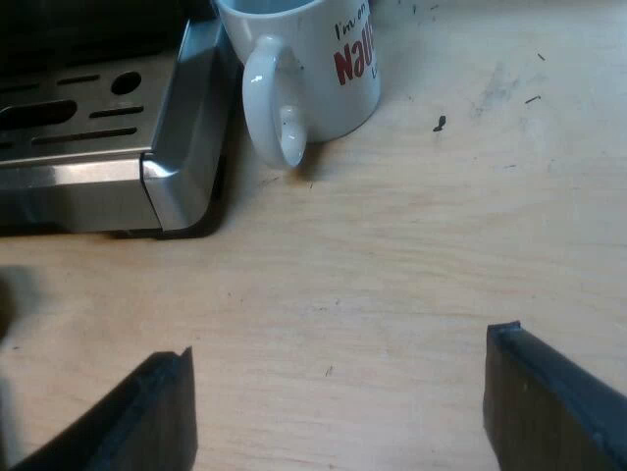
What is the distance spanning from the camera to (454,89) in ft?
1.23

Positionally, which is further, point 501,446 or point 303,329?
point 303,329

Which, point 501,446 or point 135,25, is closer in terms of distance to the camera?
point 501,446

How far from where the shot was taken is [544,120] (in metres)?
0.35

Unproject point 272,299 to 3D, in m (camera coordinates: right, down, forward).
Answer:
(-0.022, 0.035, 0.322)

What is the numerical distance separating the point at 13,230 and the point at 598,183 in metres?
0.35

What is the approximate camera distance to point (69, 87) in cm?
37.0

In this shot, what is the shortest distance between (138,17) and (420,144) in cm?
19.7

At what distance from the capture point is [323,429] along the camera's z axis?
277 millimetres

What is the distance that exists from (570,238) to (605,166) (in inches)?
1.99

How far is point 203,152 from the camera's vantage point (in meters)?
0.34

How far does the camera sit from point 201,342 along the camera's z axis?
317mm

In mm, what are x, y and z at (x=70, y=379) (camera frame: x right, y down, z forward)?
(-130, 77, 323)

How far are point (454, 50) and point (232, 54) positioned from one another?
144mm

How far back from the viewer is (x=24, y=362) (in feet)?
1.10

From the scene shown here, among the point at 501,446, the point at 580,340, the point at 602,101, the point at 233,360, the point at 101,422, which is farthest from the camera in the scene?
the point at 602,101

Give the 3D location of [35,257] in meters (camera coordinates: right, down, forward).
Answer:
(-0.172, 0.014, 0.377)

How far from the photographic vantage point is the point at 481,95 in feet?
1.20

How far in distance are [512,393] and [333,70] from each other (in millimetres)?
261

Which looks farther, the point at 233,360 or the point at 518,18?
the point at 518,18

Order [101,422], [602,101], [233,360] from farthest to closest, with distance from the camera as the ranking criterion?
1. [602,101]
2. [233,360]
3. [101,422]

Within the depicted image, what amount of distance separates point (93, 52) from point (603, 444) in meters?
0.38

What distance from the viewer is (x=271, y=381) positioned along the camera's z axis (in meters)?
0.30
